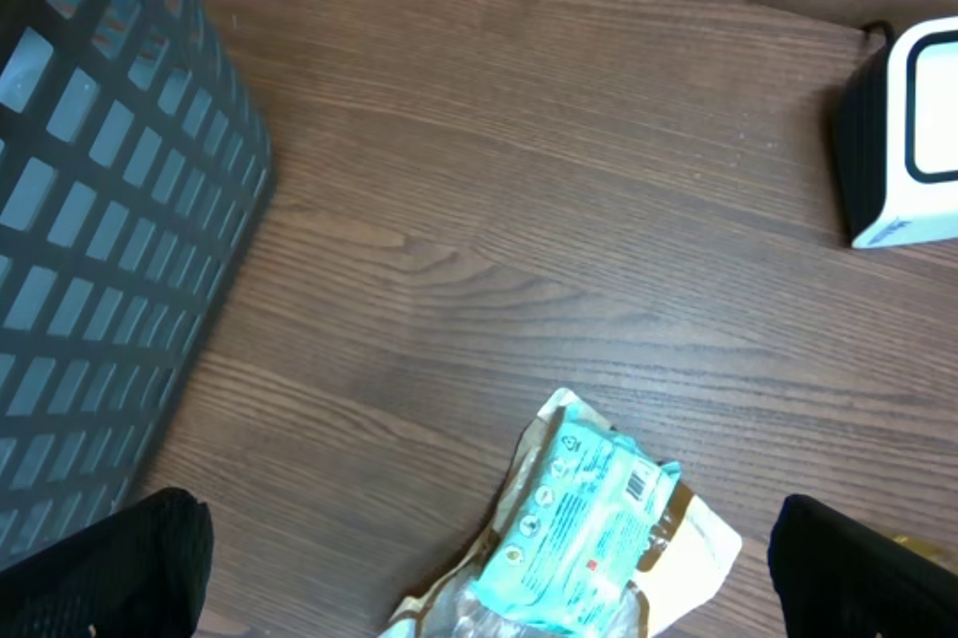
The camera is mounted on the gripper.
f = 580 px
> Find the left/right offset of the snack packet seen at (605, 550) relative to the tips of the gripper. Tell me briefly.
For the snack packet seen at (605, 550): 73 mm right.
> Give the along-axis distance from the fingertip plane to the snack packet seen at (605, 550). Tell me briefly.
Estimated 169 mm.
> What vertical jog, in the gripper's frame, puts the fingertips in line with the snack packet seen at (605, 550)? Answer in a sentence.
I'd say 193 mm down.
